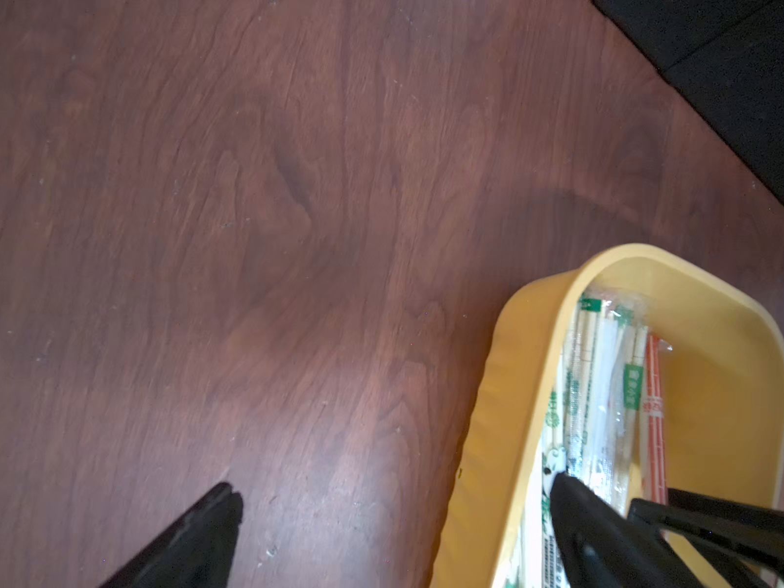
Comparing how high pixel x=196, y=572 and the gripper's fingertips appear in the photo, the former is lower.
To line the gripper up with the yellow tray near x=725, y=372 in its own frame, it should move 0.196m right and 0.040m down.
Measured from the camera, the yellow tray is 0.199m away.
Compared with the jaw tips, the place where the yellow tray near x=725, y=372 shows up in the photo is higher.
